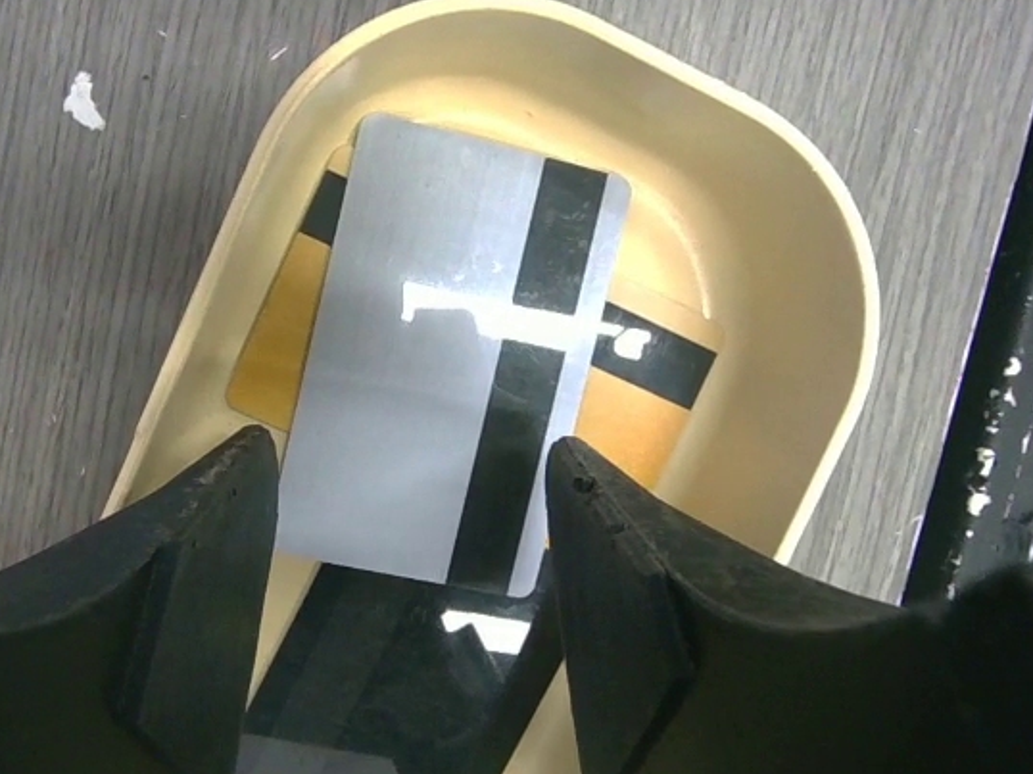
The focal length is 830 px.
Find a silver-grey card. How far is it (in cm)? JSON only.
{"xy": [475, 246], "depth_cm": 15.8}
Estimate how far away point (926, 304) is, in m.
0.179
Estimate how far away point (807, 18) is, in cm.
16.9
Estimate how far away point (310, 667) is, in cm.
16.4
